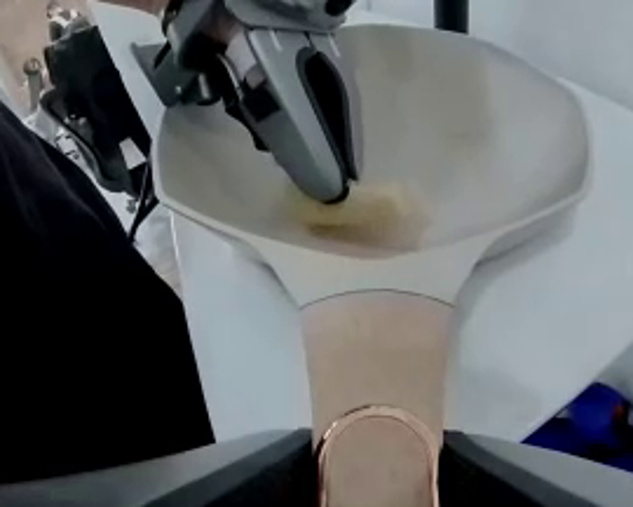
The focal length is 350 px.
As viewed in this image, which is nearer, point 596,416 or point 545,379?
point 545,379

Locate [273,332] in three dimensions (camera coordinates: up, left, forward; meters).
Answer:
(-0.041, 0.024, 0.188)

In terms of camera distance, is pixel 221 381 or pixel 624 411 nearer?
pixel 221 381

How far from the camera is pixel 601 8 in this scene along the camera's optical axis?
0.791 feet

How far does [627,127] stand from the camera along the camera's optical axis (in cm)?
23.4

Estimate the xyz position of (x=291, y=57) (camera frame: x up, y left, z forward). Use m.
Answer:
(0.108, 0.016, 0.186)

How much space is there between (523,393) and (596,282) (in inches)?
3.08

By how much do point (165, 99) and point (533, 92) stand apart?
0.882 feet

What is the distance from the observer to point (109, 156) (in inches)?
68.80

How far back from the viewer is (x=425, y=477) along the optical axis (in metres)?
0.076

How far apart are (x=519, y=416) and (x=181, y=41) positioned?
24.4cm

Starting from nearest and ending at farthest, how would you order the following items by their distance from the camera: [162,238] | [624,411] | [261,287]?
[261,287] → [624,411] → [162,238]

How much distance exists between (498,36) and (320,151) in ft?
1.268

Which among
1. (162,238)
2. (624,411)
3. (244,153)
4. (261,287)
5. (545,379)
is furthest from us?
(162,238)

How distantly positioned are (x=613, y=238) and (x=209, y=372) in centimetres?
24.4

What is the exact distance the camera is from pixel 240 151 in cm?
25.1

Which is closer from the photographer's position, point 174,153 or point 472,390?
point 472,390

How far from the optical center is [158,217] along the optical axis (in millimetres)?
2096

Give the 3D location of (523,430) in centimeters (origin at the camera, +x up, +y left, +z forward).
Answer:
(-7.4, -8.3, 12.0)

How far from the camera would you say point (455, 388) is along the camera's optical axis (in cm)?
14.2

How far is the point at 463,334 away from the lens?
0.516 ft

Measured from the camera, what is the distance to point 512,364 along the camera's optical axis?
14.0 centimetres

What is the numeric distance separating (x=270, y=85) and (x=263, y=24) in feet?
0.109
